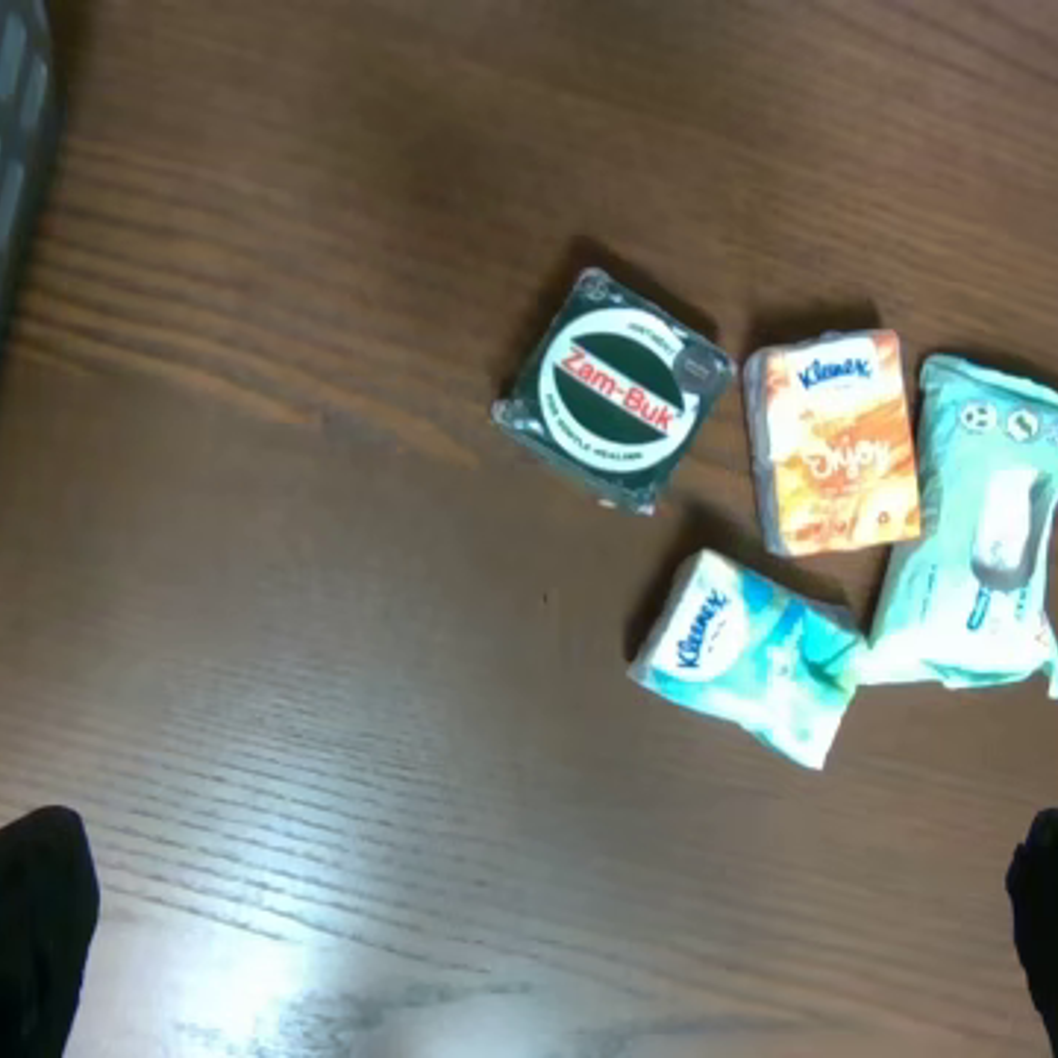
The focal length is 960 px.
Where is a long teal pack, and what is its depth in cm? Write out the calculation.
Location: (1018, 445)
Endpoints: (978, 686), (1042, 387)
Size in the image = √((1042 - 978)² + (686 - 387)²) = 306 px
True size ≈ 11.0 cm
Depth = focal length · true size / size in the image = 960 · 11.0 / 306 = 34.5 cm
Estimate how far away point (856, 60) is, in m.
0.363
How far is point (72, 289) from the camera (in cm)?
32.6
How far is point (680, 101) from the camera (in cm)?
35.4
